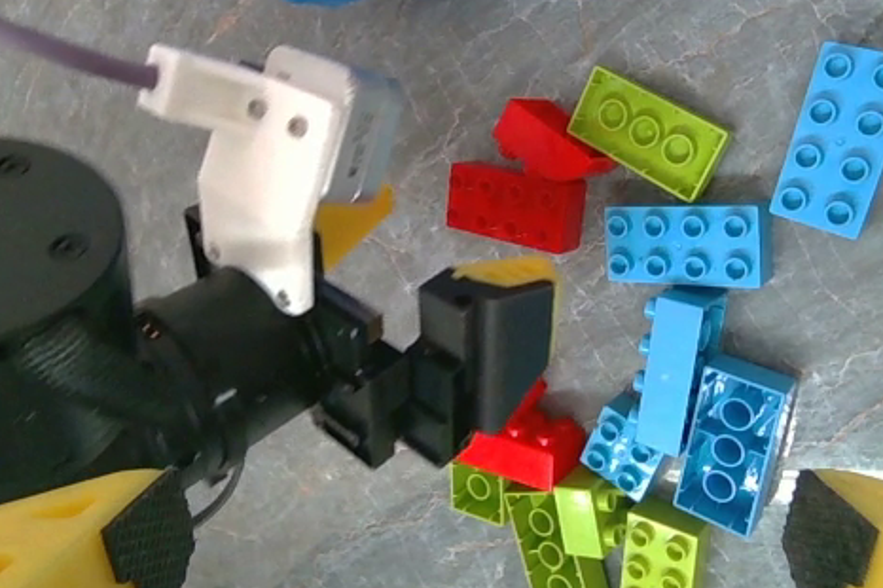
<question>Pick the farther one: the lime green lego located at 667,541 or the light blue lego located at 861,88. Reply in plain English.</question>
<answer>Probably the lime green lego.</answer>
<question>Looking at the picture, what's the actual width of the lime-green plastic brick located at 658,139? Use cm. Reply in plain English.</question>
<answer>Maybe 3.1 cm.</answer>
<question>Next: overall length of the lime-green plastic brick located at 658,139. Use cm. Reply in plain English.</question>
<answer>About 6.4 cm, I think.</answer>
